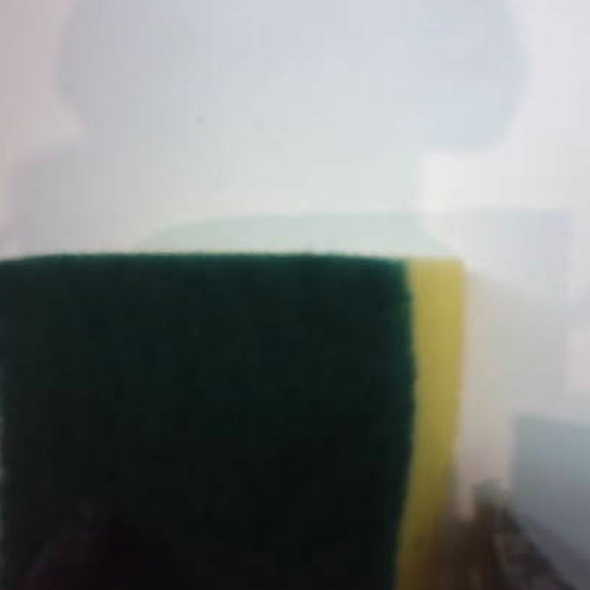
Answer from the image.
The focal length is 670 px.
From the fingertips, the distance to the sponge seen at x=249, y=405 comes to 2.0 centimeters.
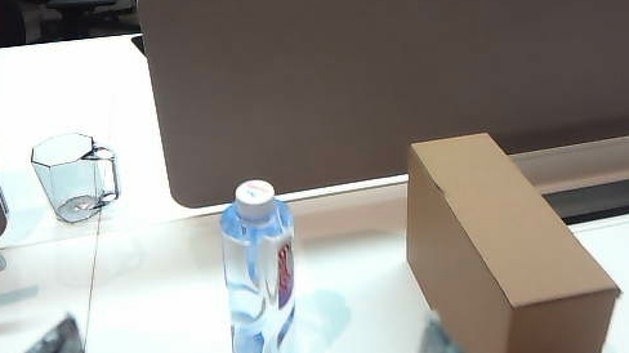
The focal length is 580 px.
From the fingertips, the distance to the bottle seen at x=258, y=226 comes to 38.9 centimeters.
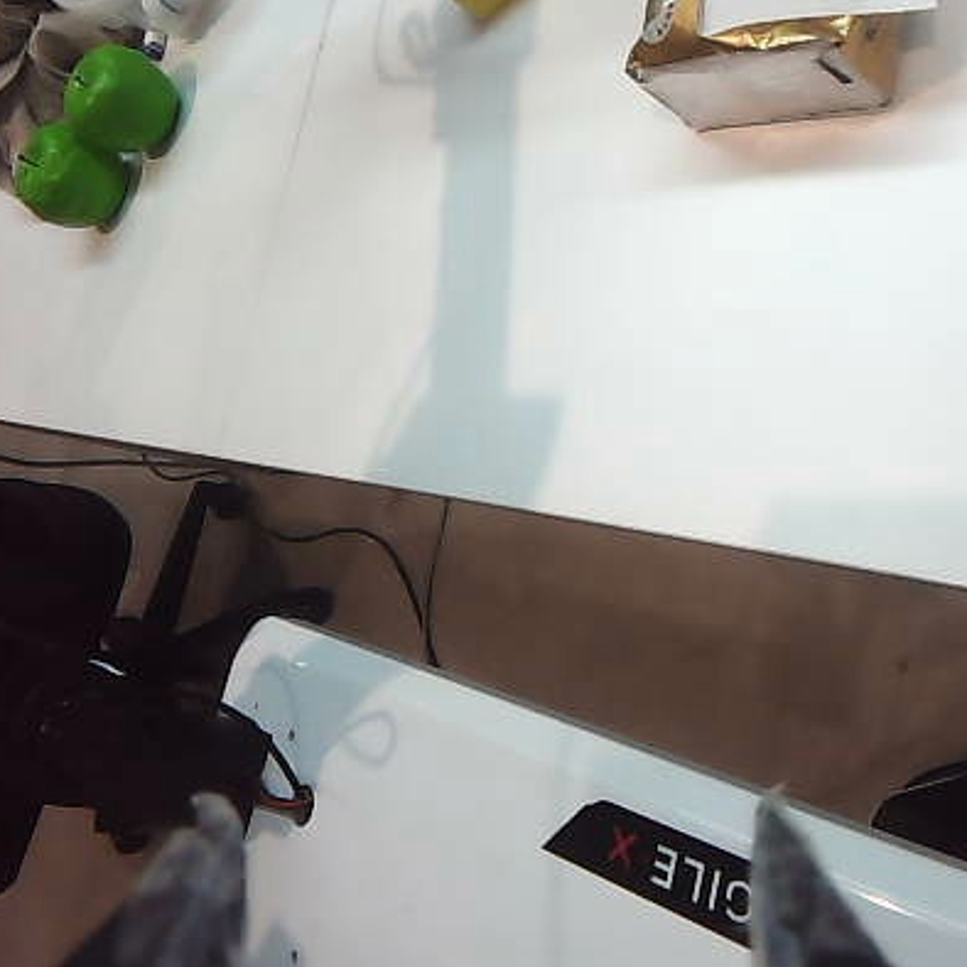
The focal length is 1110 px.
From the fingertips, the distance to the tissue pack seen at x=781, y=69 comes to 36.8 centimeters.
